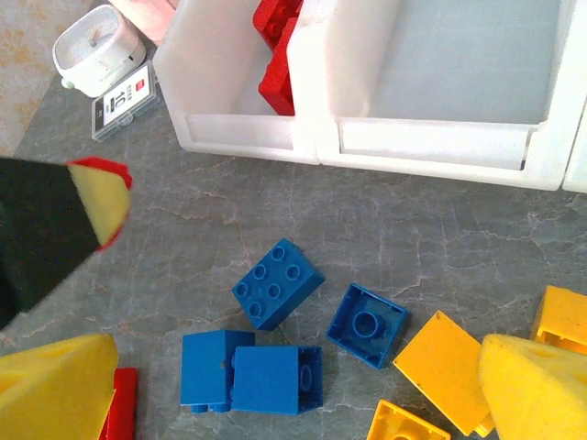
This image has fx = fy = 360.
The segment joining the surface at (254, 357) and the surface at (466, 118) has a length of 0.183 m.
The range from the camera to the surface at (410, 300) is 0.195 m.
As the crow flies, the surface at (339, 74) to the surface at (410, 300) is 0.131 m.
The surface at (466, 118) sits 0.211 m from the camera.
The nearer to the camera, of the surface at (254, 357) and the surface at (560, 58), is the surface at (560, 58).
